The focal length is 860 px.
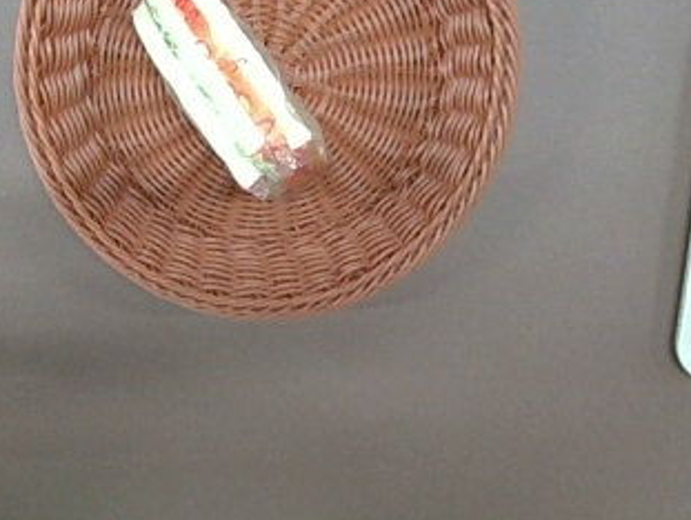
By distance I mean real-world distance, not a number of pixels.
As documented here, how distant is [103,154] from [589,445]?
42.0cm

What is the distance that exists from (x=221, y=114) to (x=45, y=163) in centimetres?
11.8

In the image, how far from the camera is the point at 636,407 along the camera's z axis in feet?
2.195

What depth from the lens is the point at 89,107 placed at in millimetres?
537

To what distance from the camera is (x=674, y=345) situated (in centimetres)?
65.5

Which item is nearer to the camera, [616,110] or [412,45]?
[412,45]

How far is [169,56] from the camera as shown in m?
0.504

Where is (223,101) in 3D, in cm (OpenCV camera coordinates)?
(-6.8, -8.7, 47.7)

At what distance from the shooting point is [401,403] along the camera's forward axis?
0.646 metres

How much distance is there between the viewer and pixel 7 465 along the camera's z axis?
624mm

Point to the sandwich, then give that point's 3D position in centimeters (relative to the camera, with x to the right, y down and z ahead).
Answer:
(227, 81), at (-6.5, -9.8, 47.7)

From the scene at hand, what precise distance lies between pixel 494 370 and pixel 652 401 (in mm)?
124

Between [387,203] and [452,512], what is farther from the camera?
[452,512]

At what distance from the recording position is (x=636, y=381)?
0.662 meters

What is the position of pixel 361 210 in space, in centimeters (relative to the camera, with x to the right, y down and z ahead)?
(0.9, -3.2, 57.7)

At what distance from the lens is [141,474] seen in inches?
25.16

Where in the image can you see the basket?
(265, 54)

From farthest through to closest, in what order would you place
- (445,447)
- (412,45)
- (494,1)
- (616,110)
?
1. (445,447)
2. (616,110)
3. (412,45)
4. (494,1)

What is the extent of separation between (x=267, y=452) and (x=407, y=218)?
8.44 inches
